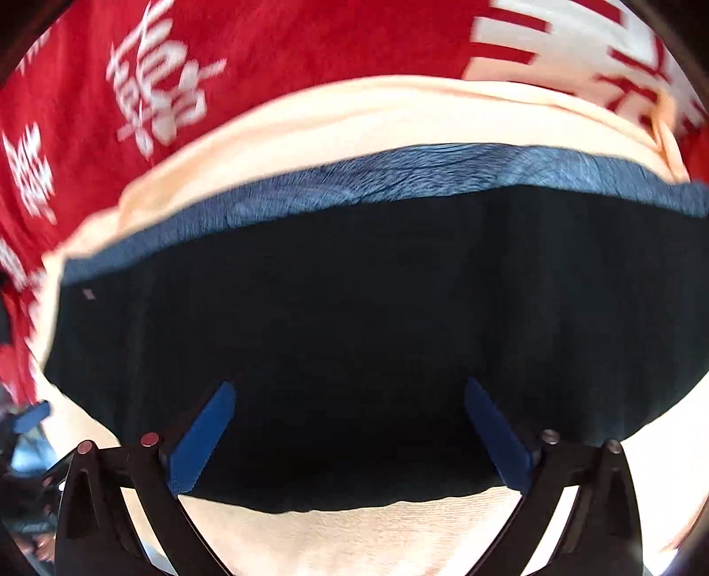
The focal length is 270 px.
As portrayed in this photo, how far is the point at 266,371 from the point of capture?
0.142m

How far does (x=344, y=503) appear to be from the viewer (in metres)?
0.112

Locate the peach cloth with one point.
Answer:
[355,545]

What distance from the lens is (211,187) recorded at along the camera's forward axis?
0.205m

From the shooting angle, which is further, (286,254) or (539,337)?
(286,254)

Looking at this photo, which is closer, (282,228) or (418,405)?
(418,405)

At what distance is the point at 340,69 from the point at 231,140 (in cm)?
10.8

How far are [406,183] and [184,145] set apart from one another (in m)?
0.199

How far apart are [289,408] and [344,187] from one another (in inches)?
5.19

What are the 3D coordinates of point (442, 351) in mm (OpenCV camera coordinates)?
(44, 24, 122)

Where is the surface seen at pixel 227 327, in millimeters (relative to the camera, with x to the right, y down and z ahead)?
(-74, 16, 155)

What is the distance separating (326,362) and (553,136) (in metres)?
0.245

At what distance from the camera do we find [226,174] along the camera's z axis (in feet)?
0.662

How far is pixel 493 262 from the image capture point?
12.7 centimetres

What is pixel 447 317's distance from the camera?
4.97 inches

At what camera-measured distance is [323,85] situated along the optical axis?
152mm

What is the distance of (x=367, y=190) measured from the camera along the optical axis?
15.4 centimetres
